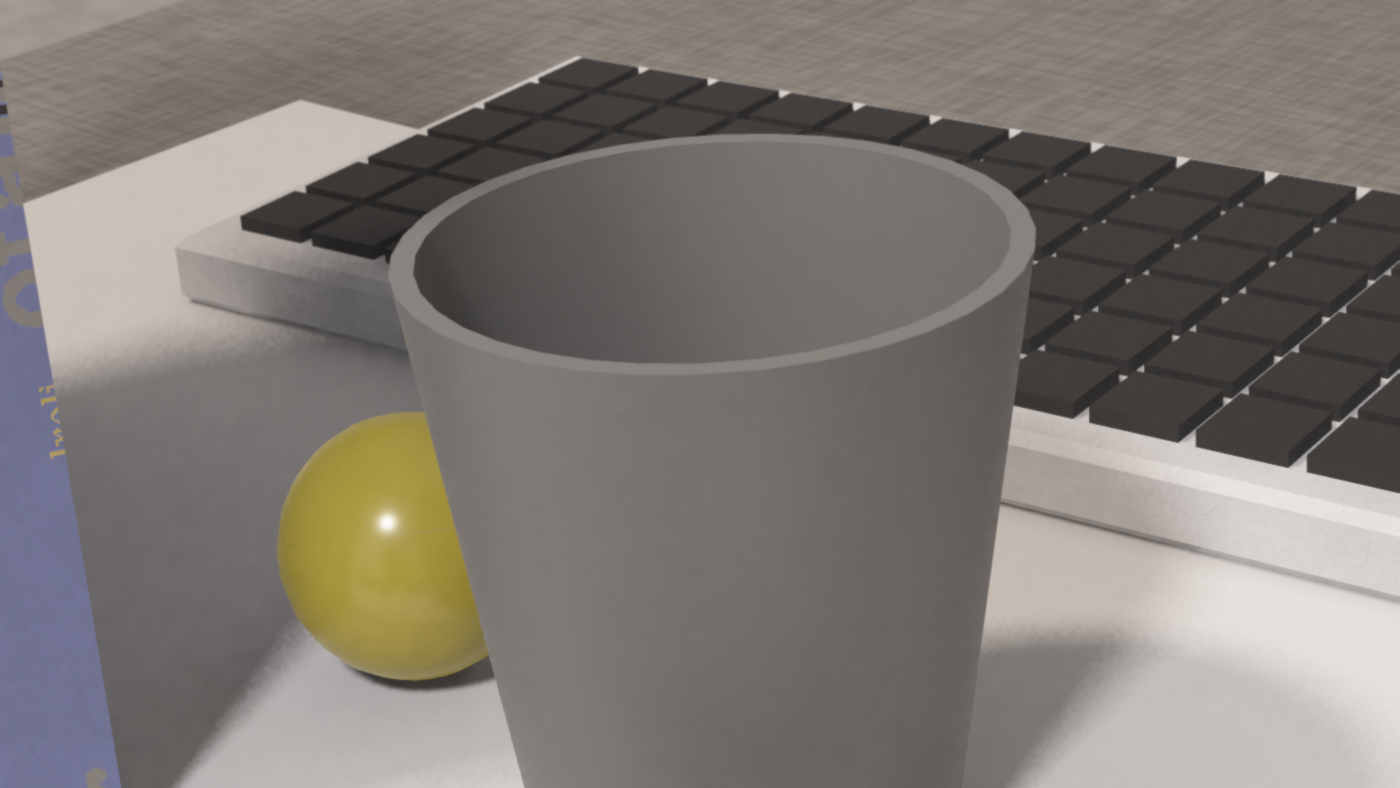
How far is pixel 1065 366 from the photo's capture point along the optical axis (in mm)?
482

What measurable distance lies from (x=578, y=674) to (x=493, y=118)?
0.943 feet

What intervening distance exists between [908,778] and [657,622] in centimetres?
4.3

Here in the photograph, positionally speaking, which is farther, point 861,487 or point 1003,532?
point 1003,532

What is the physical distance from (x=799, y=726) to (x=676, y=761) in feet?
0.051

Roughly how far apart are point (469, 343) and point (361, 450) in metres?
0.092

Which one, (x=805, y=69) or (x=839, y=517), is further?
(x=805, y=69)

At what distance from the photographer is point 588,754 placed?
1.160 feet

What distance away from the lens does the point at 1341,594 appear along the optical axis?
440 millimetres

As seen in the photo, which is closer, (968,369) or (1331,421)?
(968,369)

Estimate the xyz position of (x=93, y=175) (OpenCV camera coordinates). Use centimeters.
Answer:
(-13.7, -4.9, 65.2)

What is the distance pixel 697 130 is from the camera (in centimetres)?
60.2

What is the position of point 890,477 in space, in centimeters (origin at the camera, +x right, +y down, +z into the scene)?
(2.2, 1.0, 33.2)

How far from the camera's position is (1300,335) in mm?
492

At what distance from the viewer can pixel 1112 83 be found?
26.29 inches

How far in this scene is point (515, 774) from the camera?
1.337ft

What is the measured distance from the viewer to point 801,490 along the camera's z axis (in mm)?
327
